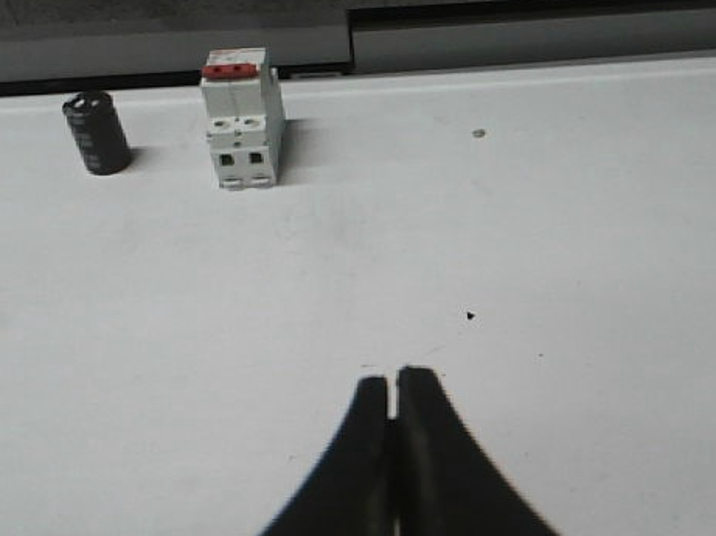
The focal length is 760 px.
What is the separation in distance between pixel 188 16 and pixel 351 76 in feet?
0.406

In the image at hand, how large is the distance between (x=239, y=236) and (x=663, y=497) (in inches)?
10.10

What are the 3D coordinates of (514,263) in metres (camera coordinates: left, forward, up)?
(-0.083, 0.402, 0.002)

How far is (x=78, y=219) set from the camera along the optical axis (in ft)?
1.524

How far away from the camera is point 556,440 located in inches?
12.56

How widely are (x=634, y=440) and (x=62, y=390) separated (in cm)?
25.5

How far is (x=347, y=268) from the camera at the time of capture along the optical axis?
0.410 m

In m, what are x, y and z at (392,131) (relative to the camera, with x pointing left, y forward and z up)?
(-0.023, 0.508, 0.092)

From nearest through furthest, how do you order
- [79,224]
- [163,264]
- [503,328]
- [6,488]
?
[6,488] < [503,328] < [163,264] < [79,224]

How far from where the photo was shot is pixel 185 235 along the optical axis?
17.48 inches

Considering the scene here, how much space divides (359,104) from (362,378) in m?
0.248

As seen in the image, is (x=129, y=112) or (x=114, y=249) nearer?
(x=114, y=249)

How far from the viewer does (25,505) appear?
0.322 meters

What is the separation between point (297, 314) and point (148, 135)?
0.697 feet

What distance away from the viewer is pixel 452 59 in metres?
0.566

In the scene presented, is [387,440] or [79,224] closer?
[387,440]

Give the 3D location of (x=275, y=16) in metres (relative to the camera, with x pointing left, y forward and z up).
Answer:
(0.059, 0.538, 0.179)

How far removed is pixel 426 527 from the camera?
81 mm

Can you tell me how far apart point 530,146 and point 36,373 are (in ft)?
1.014

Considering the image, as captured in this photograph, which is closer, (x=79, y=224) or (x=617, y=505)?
(x=617, y=505)

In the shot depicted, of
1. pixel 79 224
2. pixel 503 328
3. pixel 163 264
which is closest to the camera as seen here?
pixel 503 328

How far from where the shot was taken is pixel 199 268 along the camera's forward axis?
0.422 metres

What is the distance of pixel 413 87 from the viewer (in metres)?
0.549
